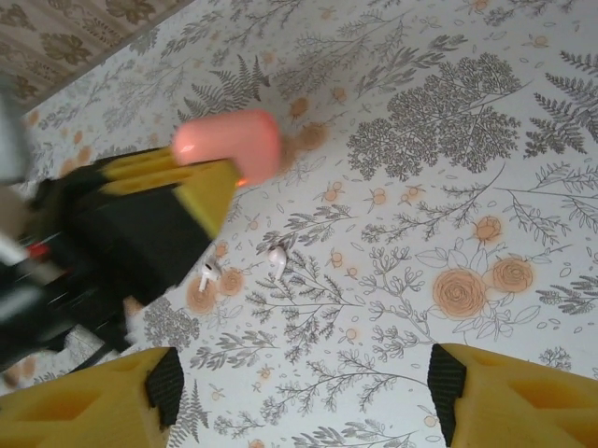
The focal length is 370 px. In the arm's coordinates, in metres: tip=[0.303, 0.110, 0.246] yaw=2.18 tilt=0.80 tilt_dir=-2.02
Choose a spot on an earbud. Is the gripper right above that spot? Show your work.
Earbud: at (277, 256)
Spot straight below the gripper: (431, 325)
Error right in the picture ≈ -0.135 m
Error up in the picture ≈ 0.066 m
Picture right, in the arm's axes = (cos(yaw), sin(yaw)) = (cos(2.18), sin(2.18)) = (-0.572, 0.820)
Picture up, in the arm's axes = (-sin(yaw), cos(yaw)) = (-0.820, -0.572)
Move = error right × picture right + error up × picture up = -0.135 × (-0.572, 0.820) + 0.066 × (-0.820, -0.572) = (0.023, -0.148) m
Target = tip + move = (0.303, 0.110) + (0.023, -0.148) = (0.326, -0.038) m
Length of the move = √(0.023² + (-0.148)²) = 0.150 m
Lined up (within 0.02 m)? 0.150 ≥ 0.02, so no
